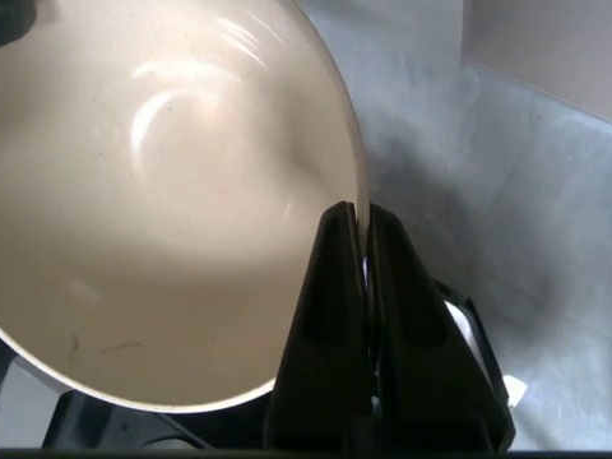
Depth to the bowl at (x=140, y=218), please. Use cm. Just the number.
19.2
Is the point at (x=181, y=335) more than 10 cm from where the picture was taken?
yes
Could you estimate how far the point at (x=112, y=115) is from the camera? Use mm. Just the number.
184
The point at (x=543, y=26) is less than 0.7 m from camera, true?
yes
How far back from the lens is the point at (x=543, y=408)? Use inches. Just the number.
24.5
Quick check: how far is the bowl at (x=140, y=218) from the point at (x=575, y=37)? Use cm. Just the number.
50.2
